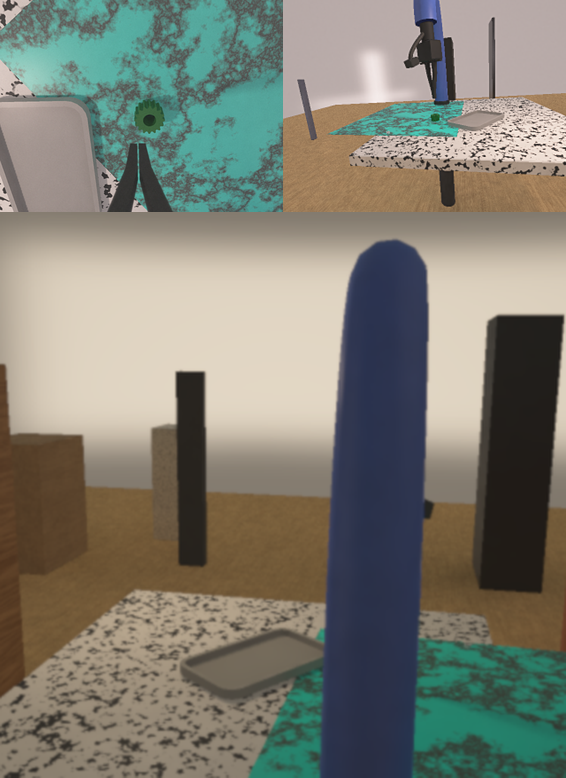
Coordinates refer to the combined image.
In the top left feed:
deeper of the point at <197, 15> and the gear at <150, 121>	The gear at <150, 121>
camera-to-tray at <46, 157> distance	0.232 m
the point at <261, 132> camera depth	0.227 m
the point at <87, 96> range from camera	0.207 m
